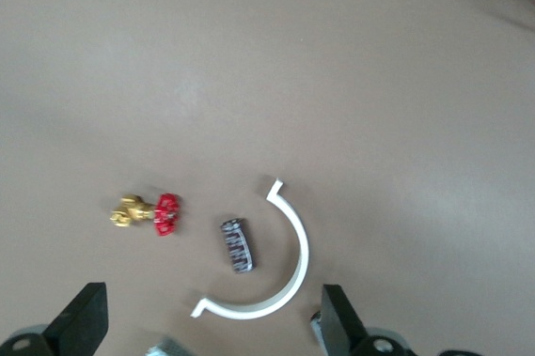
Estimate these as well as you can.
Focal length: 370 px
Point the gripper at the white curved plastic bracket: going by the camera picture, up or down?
Down.
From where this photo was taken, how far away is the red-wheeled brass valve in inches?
17.3 inches.
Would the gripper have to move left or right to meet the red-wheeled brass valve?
Left.
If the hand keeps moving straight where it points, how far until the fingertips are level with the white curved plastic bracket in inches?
10.7 inches.
